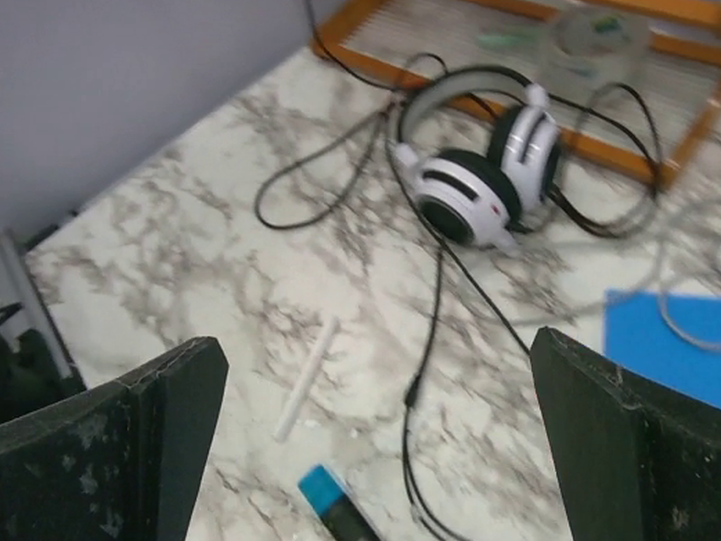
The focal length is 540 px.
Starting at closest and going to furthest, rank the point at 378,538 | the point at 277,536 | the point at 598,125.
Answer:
the point at 378,538 < the point at 277,536 < the point at 598,125

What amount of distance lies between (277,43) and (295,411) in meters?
0.569

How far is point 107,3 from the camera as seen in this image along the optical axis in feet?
2.145

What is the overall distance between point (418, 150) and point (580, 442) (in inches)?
21.41

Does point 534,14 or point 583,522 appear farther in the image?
point 534,14

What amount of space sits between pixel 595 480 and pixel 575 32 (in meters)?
0.598

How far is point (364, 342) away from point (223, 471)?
16.6 cm

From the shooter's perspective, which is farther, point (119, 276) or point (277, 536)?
point (119, 276)

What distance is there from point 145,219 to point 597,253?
52.2 cm

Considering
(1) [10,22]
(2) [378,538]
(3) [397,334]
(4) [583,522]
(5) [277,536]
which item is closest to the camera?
(4) [583,522]

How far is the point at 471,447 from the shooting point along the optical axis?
1.403ft

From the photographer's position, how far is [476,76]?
1.884 ft

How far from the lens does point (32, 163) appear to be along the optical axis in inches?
28.06

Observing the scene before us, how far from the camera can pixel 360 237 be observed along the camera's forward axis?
571mm

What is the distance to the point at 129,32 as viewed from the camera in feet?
2.249

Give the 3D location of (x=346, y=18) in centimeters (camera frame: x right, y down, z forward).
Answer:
(-1.9, -34.7, 74.7)

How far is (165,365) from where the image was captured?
0.376 ft

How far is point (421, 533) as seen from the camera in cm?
40.6

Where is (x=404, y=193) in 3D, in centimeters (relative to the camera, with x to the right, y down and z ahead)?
(4.8, -8.3, 58.5)

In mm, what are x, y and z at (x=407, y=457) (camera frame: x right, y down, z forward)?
(38, 152, 438)

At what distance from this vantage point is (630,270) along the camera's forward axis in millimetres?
465

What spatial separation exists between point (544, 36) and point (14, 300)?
26.87 inches

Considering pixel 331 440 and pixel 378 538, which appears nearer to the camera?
pixel 378 538
